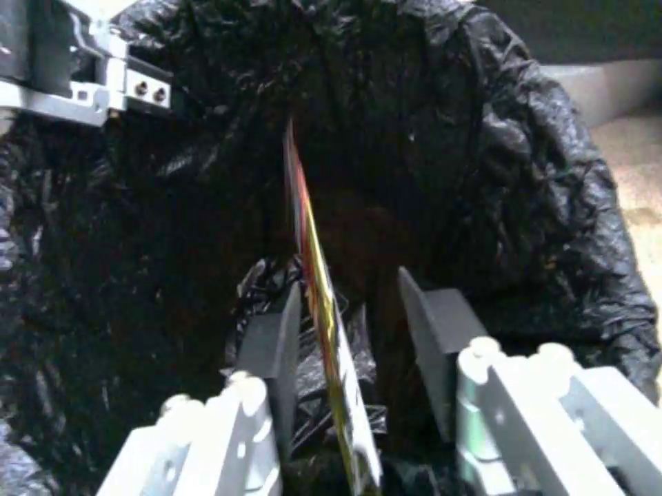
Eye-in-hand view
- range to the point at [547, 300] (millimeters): 179
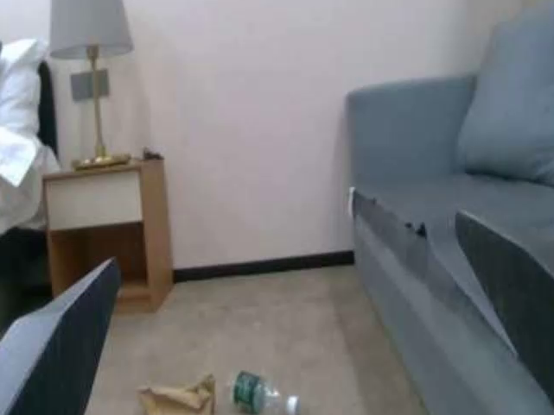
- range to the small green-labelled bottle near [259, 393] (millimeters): 958
